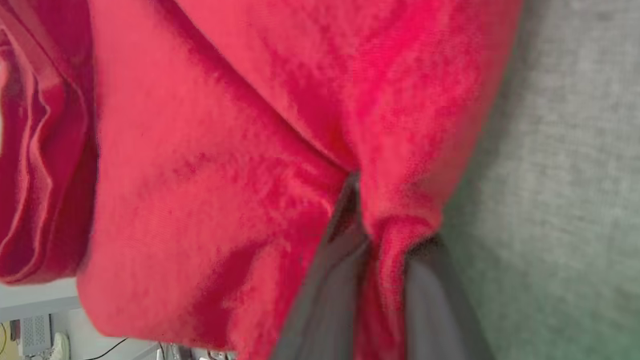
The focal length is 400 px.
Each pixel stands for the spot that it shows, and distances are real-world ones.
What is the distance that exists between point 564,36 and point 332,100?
4.9 cm

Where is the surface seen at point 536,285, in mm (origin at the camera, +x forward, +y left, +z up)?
(67, -39, -19)

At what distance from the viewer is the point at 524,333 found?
2.77 inches

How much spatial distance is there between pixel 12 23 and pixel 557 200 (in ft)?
0.627

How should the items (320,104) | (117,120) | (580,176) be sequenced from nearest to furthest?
1. (580,176)
2. (320,104)
3. (117,120)

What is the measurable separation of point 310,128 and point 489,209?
0.045 metres

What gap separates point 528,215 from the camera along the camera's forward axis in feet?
0.214

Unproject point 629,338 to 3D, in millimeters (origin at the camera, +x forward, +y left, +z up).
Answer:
(56, -49, -26)

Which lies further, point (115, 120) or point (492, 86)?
point (115, 120)

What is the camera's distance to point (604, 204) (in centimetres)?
5.5

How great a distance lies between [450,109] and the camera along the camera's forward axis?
0.218 ft

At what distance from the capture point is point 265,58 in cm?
9.5

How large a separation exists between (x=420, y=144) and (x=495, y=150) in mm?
13

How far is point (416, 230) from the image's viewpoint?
0.073 metres

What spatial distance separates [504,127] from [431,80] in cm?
1.5

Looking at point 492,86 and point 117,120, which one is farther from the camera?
point 117,120

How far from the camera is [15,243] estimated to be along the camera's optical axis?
0.163 meters

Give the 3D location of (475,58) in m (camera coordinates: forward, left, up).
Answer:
(0.064, -0.027, 0.021)

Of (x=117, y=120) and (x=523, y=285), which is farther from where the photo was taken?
(x=117, y=120)

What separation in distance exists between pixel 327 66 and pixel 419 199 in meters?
0.037

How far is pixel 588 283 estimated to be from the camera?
0.196ft

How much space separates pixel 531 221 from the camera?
2.57 inches

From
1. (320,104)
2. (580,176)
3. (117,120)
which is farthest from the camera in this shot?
(117,120)
